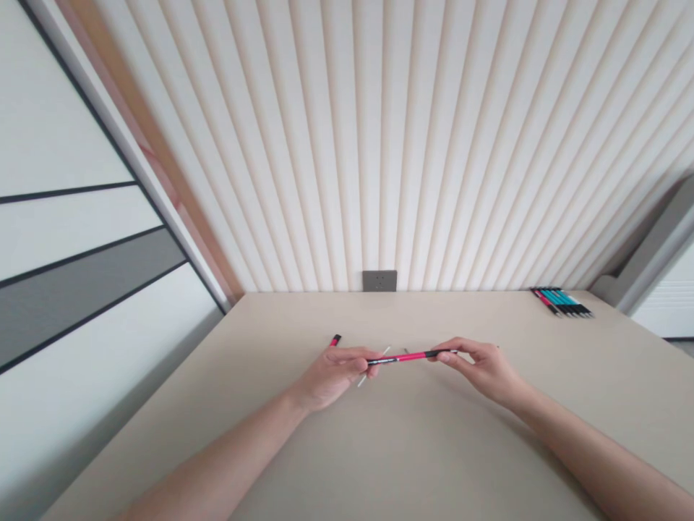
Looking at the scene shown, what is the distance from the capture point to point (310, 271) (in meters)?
1.430

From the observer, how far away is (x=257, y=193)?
1168 millimetres

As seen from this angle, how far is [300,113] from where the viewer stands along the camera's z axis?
3.004ft

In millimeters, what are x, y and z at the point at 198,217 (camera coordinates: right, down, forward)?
(-295, -116, 512)

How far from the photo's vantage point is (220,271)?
0.601m

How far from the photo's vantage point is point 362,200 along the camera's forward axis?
449 millimetres

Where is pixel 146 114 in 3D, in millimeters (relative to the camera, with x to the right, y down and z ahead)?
(-299, -295, 389)

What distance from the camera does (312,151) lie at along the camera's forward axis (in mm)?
993

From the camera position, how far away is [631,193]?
1.273 ft

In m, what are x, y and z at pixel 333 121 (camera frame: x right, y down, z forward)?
(-0.052, -0.738, 0.918)

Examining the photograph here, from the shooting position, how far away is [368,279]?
581 millimetres

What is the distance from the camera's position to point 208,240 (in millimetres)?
547
